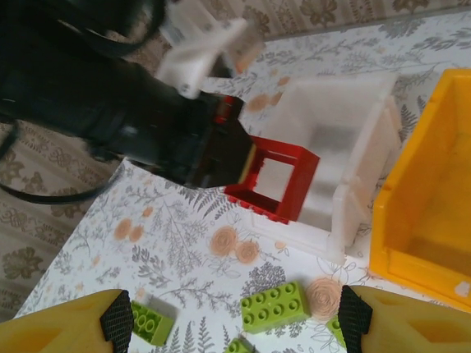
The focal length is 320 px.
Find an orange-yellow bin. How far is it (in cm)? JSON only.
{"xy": [432, 208], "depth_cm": 28.9}
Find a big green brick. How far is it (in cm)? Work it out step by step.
Position in the image: (281, 305)
Edge pixels: (242, 316), (306, 298)
Size in pixels = √((306 - 242)² + (316 - 298)²) = 66 px
Actual size ≈ 6.4 cm
Depth = focal length × actual size / size in pixels = 320 × 6.4 / 66 = 31.0 cm
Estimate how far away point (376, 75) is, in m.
0.309
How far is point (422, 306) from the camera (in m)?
0.074
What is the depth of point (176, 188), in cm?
51.8
